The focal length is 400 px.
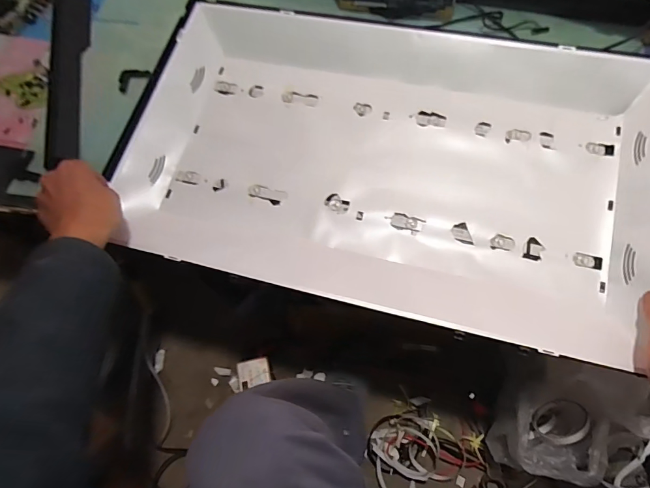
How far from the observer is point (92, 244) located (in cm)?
42.6

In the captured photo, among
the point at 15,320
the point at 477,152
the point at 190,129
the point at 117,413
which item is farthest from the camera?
the point at 117,413

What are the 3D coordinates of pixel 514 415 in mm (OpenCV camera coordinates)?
(283, 255, 573)

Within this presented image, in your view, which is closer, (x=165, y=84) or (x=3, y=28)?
(x=165, y=84)

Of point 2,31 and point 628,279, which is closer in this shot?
point 628,279

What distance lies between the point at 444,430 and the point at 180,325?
52.5cm

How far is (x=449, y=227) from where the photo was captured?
20.30 inches

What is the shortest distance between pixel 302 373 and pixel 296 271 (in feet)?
0.996

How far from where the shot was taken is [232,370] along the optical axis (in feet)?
2.493

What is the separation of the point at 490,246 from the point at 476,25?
41.1 cm

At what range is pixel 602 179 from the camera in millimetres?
500

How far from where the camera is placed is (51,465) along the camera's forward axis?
1.019ft

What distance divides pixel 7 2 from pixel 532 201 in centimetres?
96.5

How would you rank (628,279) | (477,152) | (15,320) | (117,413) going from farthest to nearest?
(117,413)
(477,152)
(628,279)
(15,320)

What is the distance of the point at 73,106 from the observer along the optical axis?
657 mm

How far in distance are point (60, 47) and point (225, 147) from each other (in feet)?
1.195

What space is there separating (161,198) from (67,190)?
138 millimetres

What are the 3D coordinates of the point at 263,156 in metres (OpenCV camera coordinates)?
(-0.088, -0.127, 0.597)

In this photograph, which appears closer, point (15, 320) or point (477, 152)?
point (15, 320)

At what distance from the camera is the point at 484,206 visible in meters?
0.516

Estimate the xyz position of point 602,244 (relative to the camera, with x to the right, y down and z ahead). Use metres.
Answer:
(0.348, 0.000, 0.476)

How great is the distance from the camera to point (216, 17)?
64.3 centimetres

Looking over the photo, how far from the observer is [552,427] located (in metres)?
0.604
